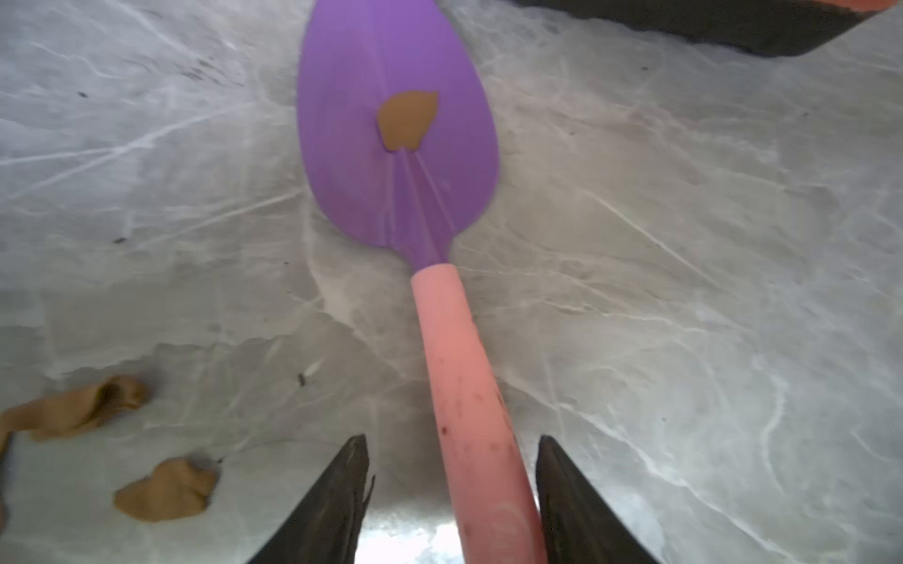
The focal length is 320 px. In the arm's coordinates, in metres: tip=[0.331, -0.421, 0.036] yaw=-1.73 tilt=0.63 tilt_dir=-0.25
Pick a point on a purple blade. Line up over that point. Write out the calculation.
Purple blade: pixel (352, 97)
Spot straight below the gripper: (449, 457)
Offset right in the picture ≈ -0.036 m
Offset up in the picture ≈ 0.120 m
Picture right, in the arm's axes = (cos(yaw), sin(yaw)) = (cos(-1.73), sin(-1.73)) = (-0.159, -0.987)
Picture up, in the arm's axes = (-sin(yaw), cos(yaw)) = (0.987, -0.159)
Move = offset right × picture right + offset up × picture up = -0.036 × (-0.159, -0.987) + 0.120 × (0.987, -0.159) = (0.124, 0.016) m
Target = tip + move = (0.331, -0.421) + (0.124, 0.016) = (0.455, -0.405) m
Distance to move = √(0.124² + 0.016²) = 0.125 m
Lined up before the move (within 0.02 m)? 0.125 ≥ 0.02, so no
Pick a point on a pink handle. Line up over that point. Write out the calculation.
Pink handle: pixel (454, 341)
Spot straight below the gripper: (449, 457)
Offset right in the picture ≈ 0.001 m
Offset up in the picture ≈ 0.033 m
Picture right, in the arm's axes = (cos(yaw), sin(yaw)) = (cos(-1.73), sin(-1.73)) = (-0.159, -0.987)
Picture up, in the arm's axes = (-sin(yaw), cos(yaw)) = (0.987, -0.159)
Move = offset right × picture right + offset up × picture up = 0.001 × (-0.159, -0.987) + 0.033 × (0.987, -0.159) = (0.032, -0.006) m
Target = tip + move = (0.331, -0.421) + (0.032, -0.006) = (0.363, -0.427) m
Distance to move = √(0.032² + (-0.006)²) = 0.033 m
Lined up before the move (within 0.02 m)? 0.033 ≥ 0.02, so no
